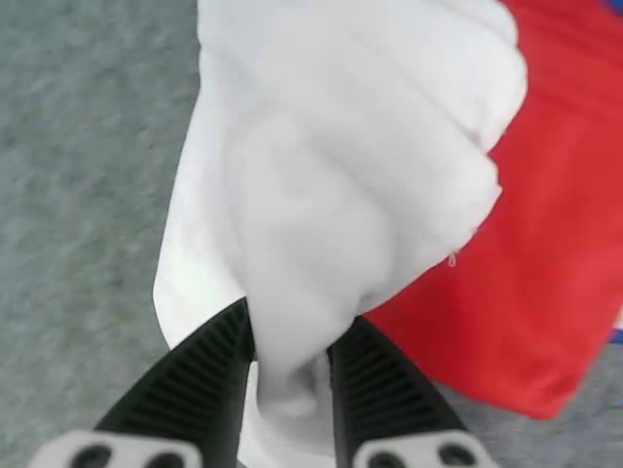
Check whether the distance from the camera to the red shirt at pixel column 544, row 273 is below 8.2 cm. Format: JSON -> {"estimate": false}
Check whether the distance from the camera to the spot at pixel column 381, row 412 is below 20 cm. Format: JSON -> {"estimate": true}
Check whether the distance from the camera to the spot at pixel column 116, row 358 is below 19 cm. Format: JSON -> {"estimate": false}
